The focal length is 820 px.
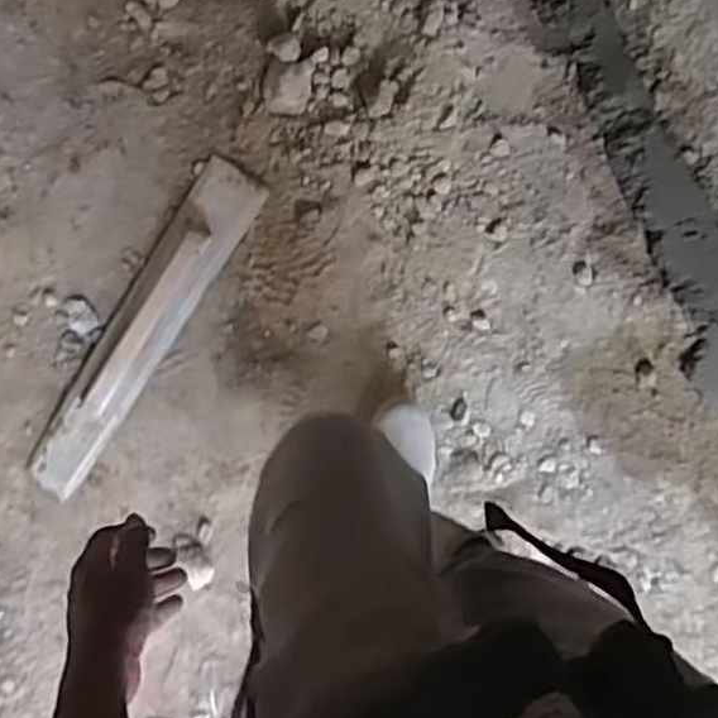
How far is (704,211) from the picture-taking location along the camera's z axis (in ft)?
4.519

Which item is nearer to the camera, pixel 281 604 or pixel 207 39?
pixel 281 604

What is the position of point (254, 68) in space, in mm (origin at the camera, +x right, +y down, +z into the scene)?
(-180, -502, 1342)

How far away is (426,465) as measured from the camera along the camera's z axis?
4.416 feet

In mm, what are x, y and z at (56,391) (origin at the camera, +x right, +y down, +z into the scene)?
(-496, 46, 1350)

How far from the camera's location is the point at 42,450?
1.347 metres

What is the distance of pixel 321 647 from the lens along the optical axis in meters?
0.627

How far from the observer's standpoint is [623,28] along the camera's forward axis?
4.606 feet

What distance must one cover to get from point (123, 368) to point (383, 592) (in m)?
0.770

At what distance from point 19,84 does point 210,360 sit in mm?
583

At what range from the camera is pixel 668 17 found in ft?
4.483

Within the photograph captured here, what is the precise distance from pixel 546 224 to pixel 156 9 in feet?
2.557

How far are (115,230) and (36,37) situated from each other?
1.240 feet

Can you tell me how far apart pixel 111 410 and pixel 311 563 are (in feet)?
2.375

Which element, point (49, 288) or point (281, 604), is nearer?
point (281, 604)

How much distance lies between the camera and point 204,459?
137.0cm

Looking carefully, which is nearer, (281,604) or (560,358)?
(281,604)

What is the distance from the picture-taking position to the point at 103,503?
1.358 meters

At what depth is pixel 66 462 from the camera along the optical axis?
4.403 feet

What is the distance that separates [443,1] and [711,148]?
0.519m

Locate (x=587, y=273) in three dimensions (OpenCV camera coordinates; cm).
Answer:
(37.8, -15.0, 139.2)
